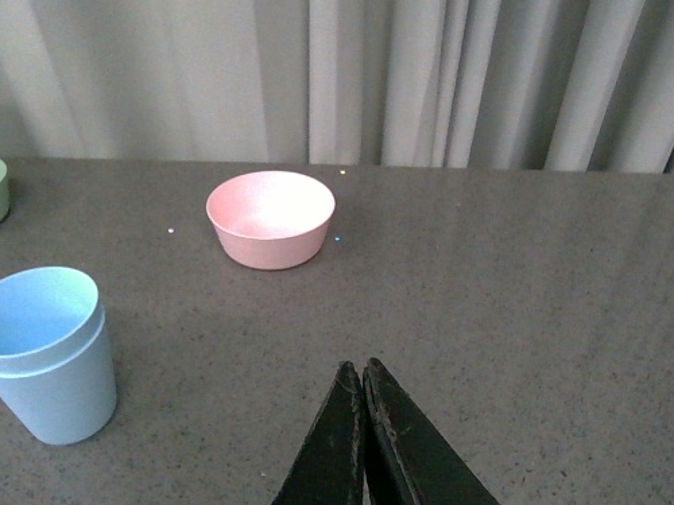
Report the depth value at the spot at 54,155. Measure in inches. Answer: 26.6
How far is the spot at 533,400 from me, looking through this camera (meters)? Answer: 0.384
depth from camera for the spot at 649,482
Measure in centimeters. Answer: 33.5
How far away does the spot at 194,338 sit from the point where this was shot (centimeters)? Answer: 42.1
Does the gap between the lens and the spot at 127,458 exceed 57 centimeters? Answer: No.
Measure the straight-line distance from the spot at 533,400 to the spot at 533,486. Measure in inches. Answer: 2.7
